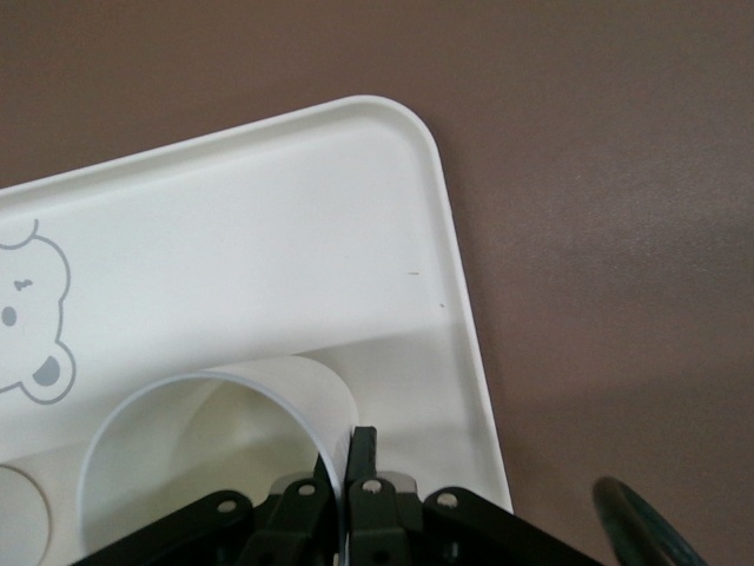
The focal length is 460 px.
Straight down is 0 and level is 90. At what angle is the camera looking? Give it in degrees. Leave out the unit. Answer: 8
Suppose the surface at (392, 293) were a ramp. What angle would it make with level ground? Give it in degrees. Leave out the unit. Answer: 2
